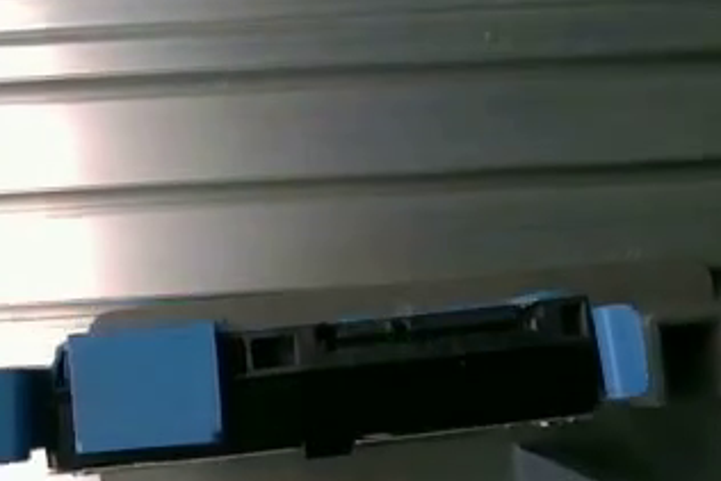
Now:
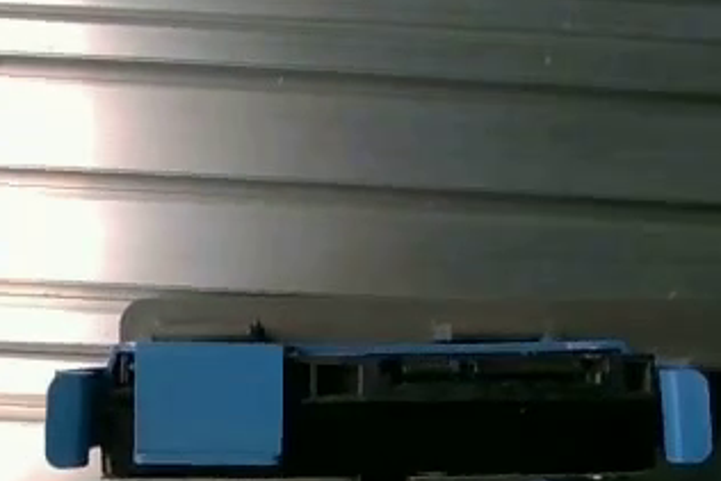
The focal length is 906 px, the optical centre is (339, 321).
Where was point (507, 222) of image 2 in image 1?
[464, 199]
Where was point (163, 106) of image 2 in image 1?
[111, 119]
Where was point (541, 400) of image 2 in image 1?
[480, 351]
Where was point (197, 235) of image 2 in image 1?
[157, 244]
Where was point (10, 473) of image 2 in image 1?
out of view
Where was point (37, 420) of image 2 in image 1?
hidden
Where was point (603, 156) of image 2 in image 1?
[553, 125]
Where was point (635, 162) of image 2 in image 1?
[585, 128]
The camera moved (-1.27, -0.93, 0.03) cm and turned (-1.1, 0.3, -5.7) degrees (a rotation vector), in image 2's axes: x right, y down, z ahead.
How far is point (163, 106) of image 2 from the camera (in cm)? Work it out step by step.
Match in image 1: (111, 119)
Lens distortion: small
Corrected for the turn = (111, 119) rotated by (1.1, -0.3, 5.7) degrees = (127, 78)
Shift in x = 127 − 163 = -36 px
Pixels from centre = 127 − 339 = -212 px
Depth = (focal length × move right − pixels from centre × move ahead) / shift = (906 × (-1.27) − (-212) × 0.03) / (-36) = (-1150.62 − (-6.36)) / (-36) = -1144.26 / (-36) = 31.8 cm
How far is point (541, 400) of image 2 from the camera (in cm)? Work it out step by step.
Match in image 1: (480, 351)
Lens distortion: small
Corrected for the turn = (480, 351) rotated by (1.1, -0.3, 5.7) degrees = (472, 347)
Shift in x = 472 − 541 = -69 px
Pixels from centre = 472 − 339 = 133 px
Depth = (focal length × move right − pixels from centre × move ahead) / shift = (906 × (-1.27) − 133 × 0.03) / (-69) = (-1150.62 − 3.99) / (-69) = -1154.61 / (-69) = 16.7 cm
